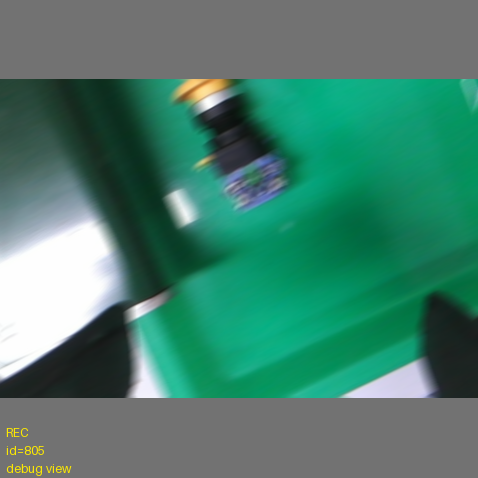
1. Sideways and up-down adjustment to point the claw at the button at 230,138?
2.6 cm left, then 2.9 cm up
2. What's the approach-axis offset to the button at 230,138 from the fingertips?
13.4 cm
